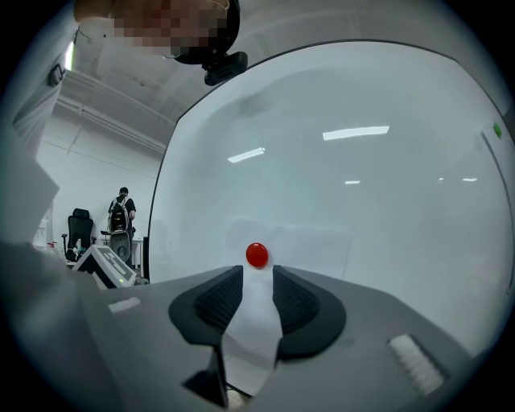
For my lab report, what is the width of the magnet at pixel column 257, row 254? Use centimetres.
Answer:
About 2.8 centimetres
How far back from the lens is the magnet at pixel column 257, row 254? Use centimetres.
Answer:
About 13.9 centimetres
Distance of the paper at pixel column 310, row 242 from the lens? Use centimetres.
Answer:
About 11.8 centimetres
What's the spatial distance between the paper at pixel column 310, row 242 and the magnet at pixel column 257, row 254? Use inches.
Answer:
About 2.5 inches
